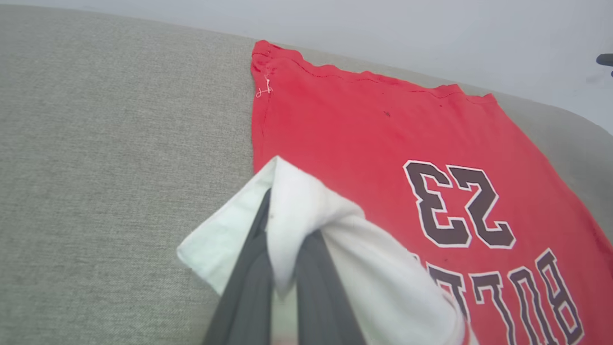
**How far off is the surface at (266, 137) from whoever took this picture in cm?**
Looks like 23.3 centimetres.

**Find any garment. Give the pixel, then the depth in cm.**
(366, 139), 26.5 centimetres

